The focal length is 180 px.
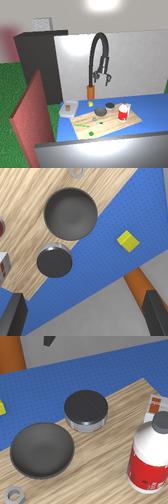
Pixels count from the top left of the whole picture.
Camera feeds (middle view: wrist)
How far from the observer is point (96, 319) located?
0.816 meters

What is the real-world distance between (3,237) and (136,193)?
0.326 meters

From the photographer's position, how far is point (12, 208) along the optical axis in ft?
1.266

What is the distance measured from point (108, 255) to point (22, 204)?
0.242 metres

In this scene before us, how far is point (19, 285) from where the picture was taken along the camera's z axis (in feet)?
1.558

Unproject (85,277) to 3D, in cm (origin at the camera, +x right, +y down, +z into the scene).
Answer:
(0.6, 7.1, 48.6)

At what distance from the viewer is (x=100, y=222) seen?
0.421 metres

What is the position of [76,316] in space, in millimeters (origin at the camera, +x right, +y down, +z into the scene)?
(-39, 338, 913)

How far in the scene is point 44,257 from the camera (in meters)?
0.406

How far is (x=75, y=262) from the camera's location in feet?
1.517

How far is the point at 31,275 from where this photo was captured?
46.5 cm

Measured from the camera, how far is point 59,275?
43.2 cm
